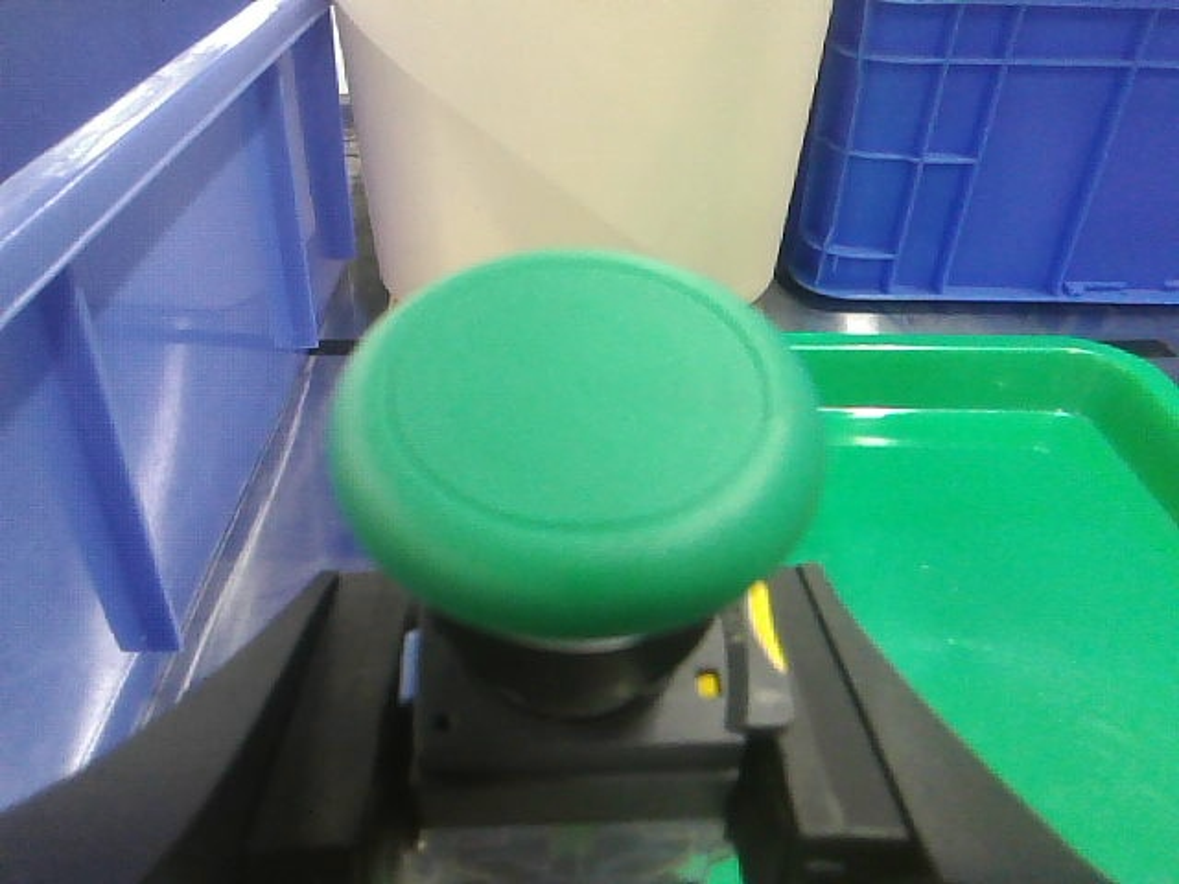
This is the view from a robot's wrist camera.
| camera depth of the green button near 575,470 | 0.070 m |
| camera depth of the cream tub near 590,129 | 0.434 m |
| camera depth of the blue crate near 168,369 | 0.303 m |
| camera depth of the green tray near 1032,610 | 0.330 m |
